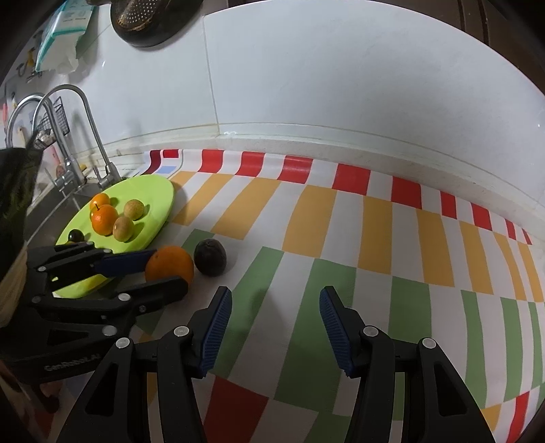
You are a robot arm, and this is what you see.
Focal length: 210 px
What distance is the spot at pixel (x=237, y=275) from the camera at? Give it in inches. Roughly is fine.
7 in.
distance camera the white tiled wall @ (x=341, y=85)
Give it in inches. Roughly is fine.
8 in.
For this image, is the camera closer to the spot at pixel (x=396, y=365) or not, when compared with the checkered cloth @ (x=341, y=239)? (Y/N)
Y.
